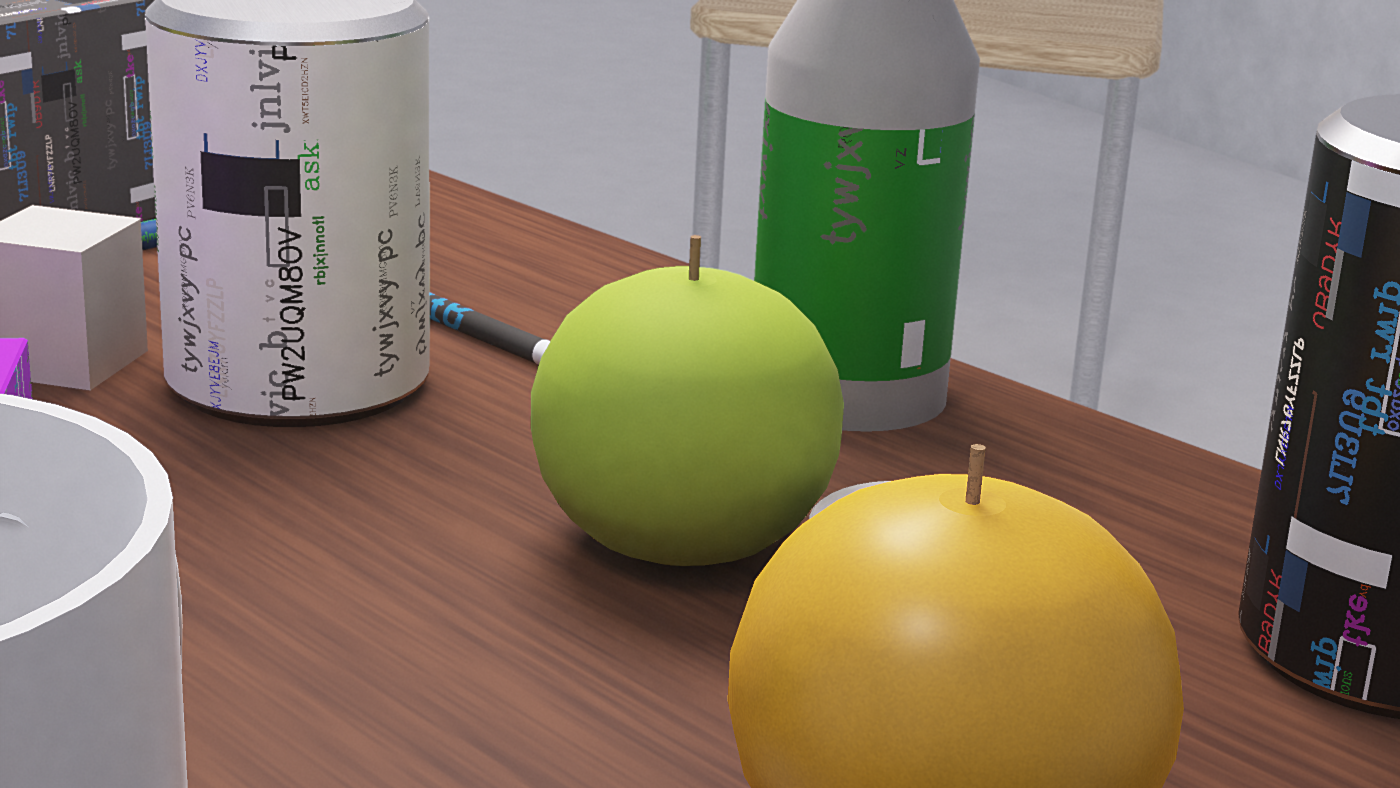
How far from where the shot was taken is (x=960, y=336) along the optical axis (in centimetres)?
247.0

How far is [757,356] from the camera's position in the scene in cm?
45.5

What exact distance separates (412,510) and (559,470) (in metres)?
0.060

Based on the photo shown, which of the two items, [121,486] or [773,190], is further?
[773,190]

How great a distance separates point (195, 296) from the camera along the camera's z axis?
21.37 inches

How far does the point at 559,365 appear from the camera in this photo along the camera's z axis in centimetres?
46.6

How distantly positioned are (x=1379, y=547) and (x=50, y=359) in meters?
0.357

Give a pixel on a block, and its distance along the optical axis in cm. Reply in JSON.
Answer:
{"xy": [73, 293], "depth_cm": 56.2}

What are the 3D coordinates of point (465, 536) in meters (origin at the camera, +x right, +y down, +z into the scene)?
(-0.057, 0.035, 0.497)

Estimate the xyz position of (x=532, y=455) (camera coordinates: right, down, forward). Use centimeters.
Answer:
(-4.5, 1.6, 54.4)

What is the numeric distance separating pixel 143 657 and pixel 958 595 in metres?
0.139

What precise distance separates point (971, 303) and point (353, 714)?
2.216 metres

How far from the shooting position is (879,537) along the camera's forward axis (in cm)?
34.3

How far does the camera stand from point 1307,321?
16.76 inches

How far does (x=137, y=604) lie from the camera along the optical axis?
0.241 m

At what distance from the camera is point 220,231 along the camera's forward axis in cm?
53.2

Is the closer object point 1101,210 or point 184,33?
point 184,33

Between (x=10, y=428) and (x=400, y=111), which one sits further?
(x=400, y=111)
